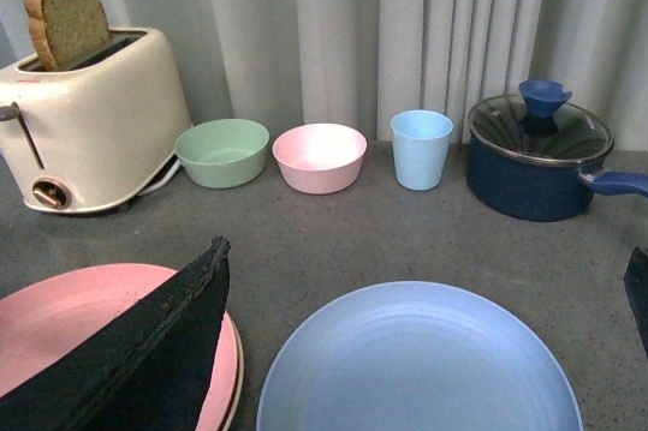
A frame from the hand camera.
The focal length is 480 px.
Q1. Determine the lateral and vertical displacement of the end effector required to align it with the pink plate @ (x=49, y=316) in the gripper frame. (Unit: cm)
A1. 29.1 cm to the left, then 24.9 cm down

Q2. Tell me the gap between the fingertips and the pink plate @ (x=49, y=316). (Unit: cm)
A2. 43.2 cm

